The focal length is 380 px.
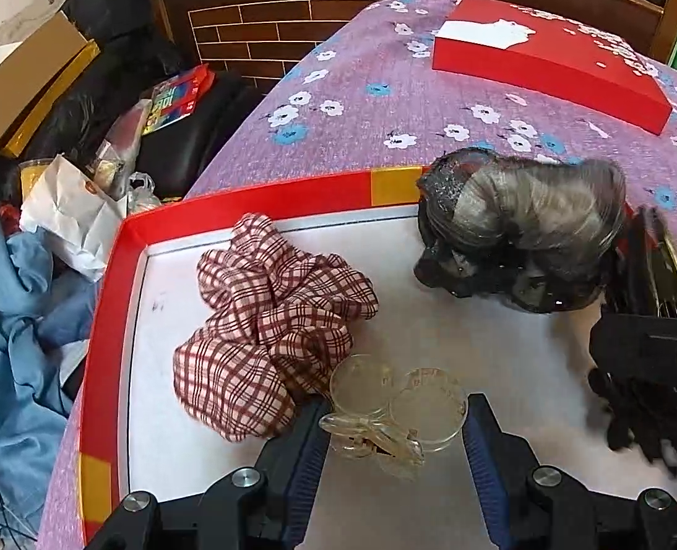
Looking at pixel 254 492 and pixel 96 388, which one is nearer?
pixel 254 492

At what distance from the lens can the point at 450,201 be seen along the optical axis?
5.09 inches

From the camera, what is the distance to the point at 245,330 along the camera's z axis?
0.126 meters

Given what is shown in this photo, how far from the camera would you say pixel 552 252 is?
0.115 metres

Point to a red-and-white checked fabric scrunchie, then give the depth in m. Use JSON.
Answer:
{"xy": [271, 332], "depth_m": 0.125}

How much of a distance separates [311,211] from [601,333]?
13.8 centimetres

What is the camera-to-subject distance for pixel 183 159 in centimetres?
73.6

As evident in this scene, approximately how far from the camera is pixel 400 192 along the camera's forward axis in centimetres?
18.2

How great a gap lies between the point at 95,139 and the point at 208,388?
80.4cm

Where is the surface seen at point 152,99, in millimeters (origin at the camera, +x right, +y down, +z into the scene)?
(-474, -435, 794)

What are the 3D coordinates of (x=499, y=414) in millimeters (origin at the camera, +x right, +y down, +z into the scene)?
(60, 53, 128)

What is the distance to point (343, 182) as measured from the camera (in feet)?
0.577

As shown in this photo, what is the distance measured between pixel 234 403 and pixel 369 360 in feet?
0.148

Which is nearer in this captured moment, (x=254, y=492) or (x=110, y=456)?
(x=254, y=492)

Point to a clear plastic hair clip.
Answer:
(395, 416)

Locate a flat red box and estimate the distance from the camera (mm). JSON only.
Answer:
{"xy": [549, 60], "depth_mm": 258}

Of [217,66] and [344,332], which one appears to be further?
[217,66]

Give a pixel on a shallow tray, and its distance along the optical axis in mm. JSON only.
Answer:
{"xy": [110, 289], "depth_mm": 153}

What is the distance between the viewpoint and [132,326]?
6.44 inches

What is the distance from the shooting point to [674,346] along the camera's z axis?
69mm

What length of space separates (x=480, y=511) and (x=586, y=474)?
0.046 meters
